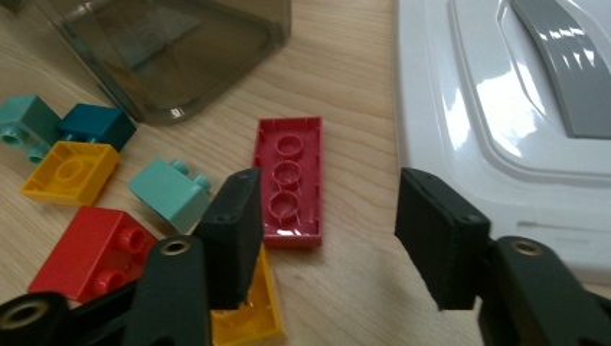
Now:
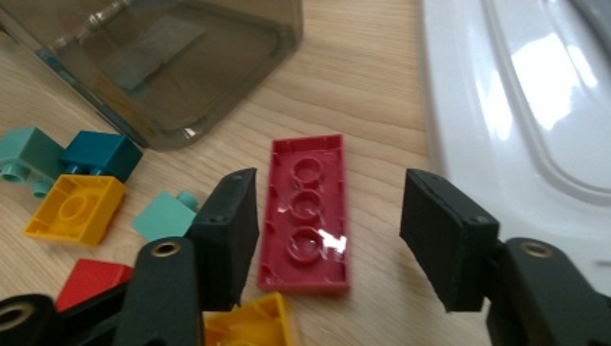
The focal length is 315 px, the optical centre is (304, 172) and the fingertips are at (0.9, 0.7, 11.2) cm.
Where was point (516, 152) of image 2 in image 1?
[469, 146]
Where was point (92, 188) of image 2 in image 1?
[88, 155]
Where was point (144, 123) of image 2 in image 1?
[142, 99]
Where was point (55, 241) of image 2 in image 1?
[51, 200]
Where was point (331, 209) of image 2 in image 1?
[308, 178]
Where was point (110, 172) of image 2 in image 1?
[106, 140]
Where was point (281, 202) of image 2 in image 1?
[265, 170]
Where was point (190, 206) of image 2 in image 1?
[184, 172]
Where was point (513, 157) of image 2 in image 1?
[467, 150]
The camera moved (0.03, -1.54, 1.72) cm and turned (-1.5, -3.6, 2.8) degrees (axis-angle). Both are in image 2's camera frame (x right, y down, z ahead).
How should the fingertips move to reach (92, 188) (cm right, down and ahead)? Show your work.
Same point in image 1: (88, 155)
Lens distortion: small
With the camera's turn undone = (88, 155) rotated by (1.5, 3.6, -2.8) degrees = (115, 157)
Parallax in y = 157 - 188 = -31 px
Pixels from centre = 157 - 172 = -15 px
Depth = (focal length * move down - pixels from centre * move ahead) / parallax = (315 * (-1.54) - (-15) * 1.72) / (-31) = (-485.1 - (-25.8)) / (-31) = -459.3 / (-31) = 14.8 cm
Right of the camera = (x - centre x) * depth / focal length = (92 - 304) * 14.8 / 315 = -10.0 cm
Down from the camera = (y - centre y) * depth / focal length = (188 - 172) * 14.8 / 315 = 0.8 cm
Offset = (right, down, depth) - fingertips = (-10.0, 0.8, 14.8) - (0.9, 0.7, 11.2) = (-10.9, 0.1, 3.6) cm
Would the fingertips close on that exact spot? no
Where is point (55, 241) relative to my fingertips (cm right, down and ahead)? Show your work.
Same point in image 1: (51, 200)
Lens distortion: small
With the camera's turn undone = (51, 200) rotated by (1.5, 3.6, -2.8) degrees = (84, 202)
Parallax in y = 202 - 241 = -39 px
Pixels from centre = 202 - 172 = 30 px
Depth = (focal length * move down - pixels from centre * move ahead) / parallax = (315 * (-1.54) - 30 * 1.72) / (-39) = (-485.1 - 51.6) / (-39) = -536.7 / (-39) = 13.8 cm
Right of the camera ~ -11.1 cm
Down from the camera ~ 3.1 cm
Offset = (right, down, depth) - fingertips = (-11.1, 3.1, 13.8) - (0.9, 0.7, 11.2) = (-12.0, 2.4, 2.6) cm
Would the fingertips close on that exact spot? no
